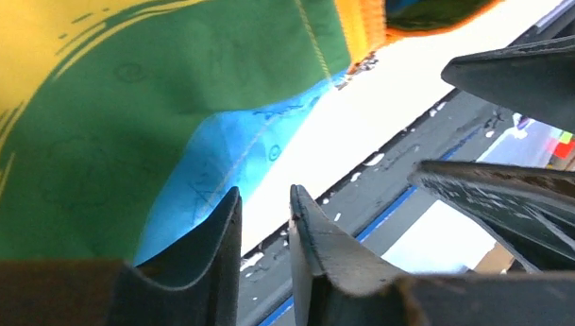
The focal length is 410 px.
Question: Work out how far the surface at column 55, row 149 is from the camera's viewpoint. Measure in inches. Leave out the unit.
Answer: 3.5

Question: The surface at column 421, row 177 vs the surface at column 329, row 211, which is nearer the lens?
Answer: surface at column 421, row 177

Question: hey which is further back, the surface at column 384, row 148 or the surface at column 211, row 294
Answer: surface at column 384, row 148

Question: How far does the surface at column 468, row 50 lie from the point of view of this shot? Measure in inches. Leave out the unit.
Answer: 10.0

